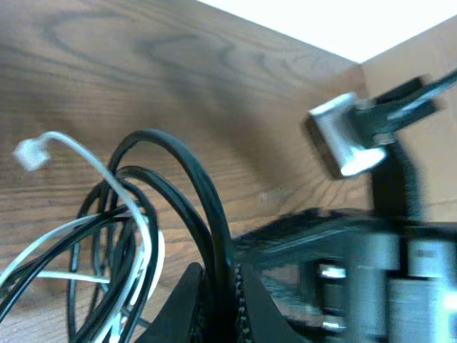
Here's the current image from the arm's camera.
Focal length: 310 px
the small white plug seen at column 31, row 155 est. width: 2.4 centimeters.
the small white plug seen at column 31, row 155 depth (from camera): 26.6 centimeters.
